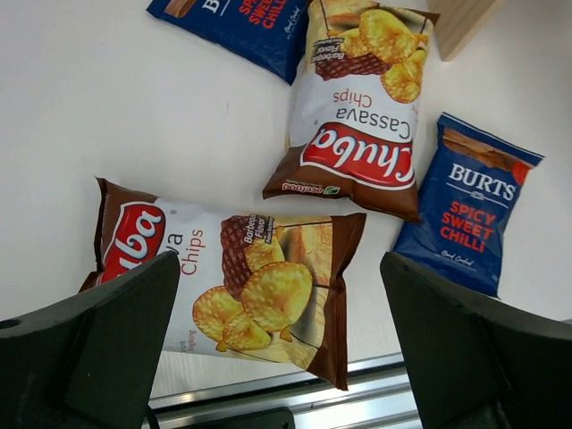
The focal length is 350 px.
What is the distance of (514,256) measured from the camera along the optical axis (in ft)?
1.41

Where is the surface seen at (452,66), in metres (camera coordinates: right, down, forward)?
(0.227, -0.207, 0.473)

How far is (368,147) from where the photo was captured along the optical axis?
360 mm

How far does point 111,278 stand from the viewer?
1.004ft

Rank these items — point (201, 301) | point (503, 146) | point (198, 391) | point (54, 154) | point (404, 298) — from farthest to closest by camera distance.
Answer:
1. point (503, 146)
2. point (54, 154)
3. point (198, 391)
4. point (201, 301)
5. point (404, 298)

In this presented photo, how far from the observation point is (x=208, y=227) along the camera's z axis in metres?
0.32

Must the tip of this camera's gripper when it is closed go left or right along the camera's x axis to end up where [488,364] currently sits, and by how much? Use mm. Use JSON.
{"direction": "right", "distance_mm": 45}

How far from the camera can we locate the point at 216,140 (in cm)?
41.6

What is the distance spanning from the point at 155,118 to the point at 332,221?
24.5 centimetres

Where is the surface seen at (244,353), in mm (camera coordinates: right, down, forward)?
(-41, 129, 330)

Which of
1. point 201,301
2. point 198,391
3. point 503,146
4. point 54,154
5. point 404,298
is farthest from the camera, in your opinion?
point 503,146

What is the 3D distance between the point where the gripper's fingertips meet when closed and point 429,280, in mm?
61

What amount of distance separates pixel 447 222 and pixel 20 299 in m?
0.48

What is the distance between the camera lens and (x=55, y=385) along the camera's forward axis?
0.07 meters

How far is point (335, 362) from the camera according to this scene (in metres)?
0.33

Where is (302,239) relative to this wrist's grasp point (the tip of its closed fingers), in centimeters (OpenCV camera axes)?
(1.6, 0.2, 18.2)

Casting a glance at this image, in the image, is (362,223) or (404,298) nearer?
(404,298)

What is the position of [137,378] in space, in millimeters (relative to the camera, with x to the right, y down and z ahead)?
(-47, 50, 108)

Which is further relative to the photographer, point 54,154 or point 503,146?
point 503,146

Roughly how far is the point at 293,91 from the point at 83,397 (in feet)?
1.37

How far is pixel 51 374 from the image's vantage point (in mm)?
68

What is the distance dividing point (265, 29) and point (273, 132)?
0.414ft

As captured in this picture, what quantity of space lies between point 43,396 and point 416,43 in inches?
17.11

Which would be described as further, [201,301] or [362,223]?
[362,223]

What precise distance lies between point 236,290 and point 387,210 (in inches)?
7.30

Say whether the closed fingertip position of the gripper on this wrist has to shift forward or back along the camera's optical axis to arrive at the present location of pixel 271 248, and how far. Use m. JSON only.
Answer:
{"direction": "forward", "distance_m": 0.173}

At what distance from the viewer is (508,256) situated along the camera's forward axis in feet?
1.41
